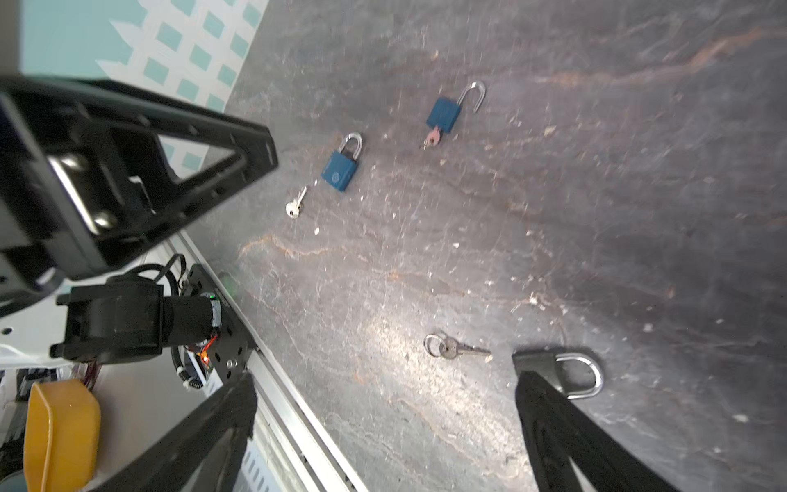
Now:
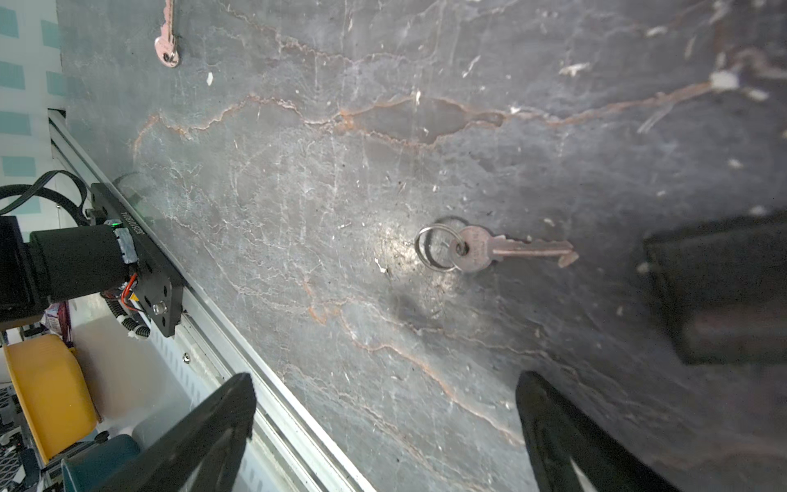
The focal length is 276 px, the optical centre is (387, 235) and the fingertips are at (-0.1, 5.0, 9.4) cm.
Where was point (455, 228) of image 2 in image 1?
[442, 337]
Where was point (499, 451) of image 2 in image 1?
[458, 465]
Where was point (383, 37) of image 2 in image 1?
[417, 246]
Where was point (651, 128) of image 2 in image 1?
[514, 311]
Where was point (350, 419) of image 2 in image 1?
[371, 451]
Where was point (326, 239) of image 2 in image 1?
[373, 332]
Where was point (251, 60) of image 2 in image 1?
[345, 231]
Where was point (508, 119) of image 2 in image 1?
[466, 295]
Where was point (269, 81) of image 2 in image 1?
[355, 244]
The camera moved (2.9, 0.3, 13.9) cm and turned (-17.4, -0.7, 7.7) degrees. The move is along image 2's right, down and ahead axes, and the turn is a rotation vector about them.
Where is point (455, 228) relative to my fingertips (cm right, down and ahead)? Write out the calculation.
In image 1: (442, 337)
Lens distortion: small, but non-square pixels can throw off triangulation
Depth by eye ≈ 11.0 cm
Right of the camera = (x - centre x) * depth / focal length = (455 - 387) * 11.0 / 276 = 2.7 cm
Down from the camera = (y - centre y) * depth / focal length = (228 - 235) * 11.0 / 276 = -0.3 cm
Offset = (right, down, depth) - fingertips = (2.7, -0.3, 11.0) - (-0.1, 5.0, 9.4) = (2.8, -5.3, 1.6) cm
Would the fingertips close on that exact spot? no
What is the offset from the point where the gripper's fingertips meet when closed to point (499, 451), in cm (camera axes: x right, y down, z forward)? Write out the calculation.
In image 1: (458, 465)
Lens distortion: small, but non-square pixels can throw off triangulation
Depth by eye ≈ 11.4 cm
Right of the camera ≈ 4.7 cm
Down from the camera ≈ 8.4 cm
Offset = (right, down, depth) - fingertips = (4.7, 8.4, 11.4) - (-0.1, 5.0, 9.4) = (4.8, 3.4, 2.0) cm
Would the fingertips close on that exact spot? no
